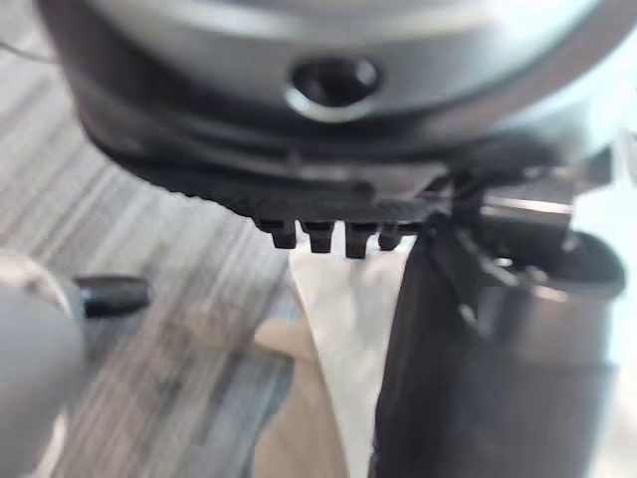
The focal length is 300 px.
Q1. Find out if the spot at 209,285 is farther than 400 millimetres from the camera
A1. yes

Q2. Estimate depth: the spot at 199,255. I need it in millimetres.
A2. 552 millimetres

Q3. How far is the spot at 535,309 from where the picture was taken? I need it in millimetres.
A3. 44 millimetres

